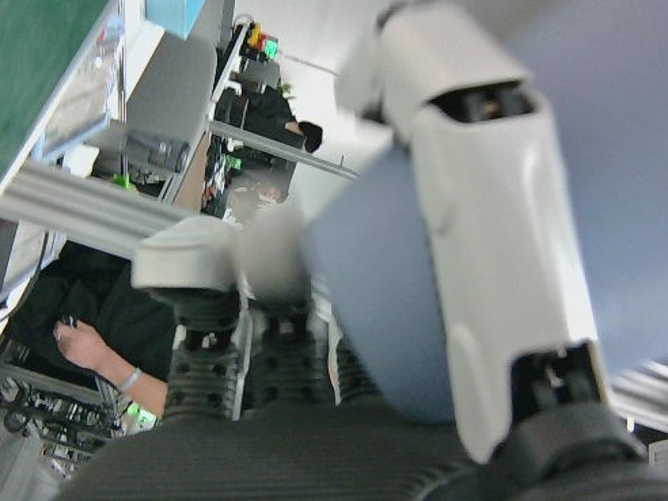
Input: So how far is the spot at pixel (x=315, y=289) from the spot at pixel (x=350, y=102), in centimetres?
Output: 6
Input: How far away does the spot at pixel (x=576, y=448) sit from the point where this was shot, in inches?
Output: 3
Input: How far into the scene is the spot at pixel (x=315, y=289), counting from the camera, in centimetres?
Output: 17
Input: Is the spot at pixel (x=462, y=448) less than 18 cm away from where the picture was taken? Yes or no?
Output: yes
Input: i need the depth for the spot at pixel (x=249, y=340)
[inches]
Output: 7
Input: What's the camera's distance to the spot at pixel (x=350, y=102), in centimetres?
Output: 12
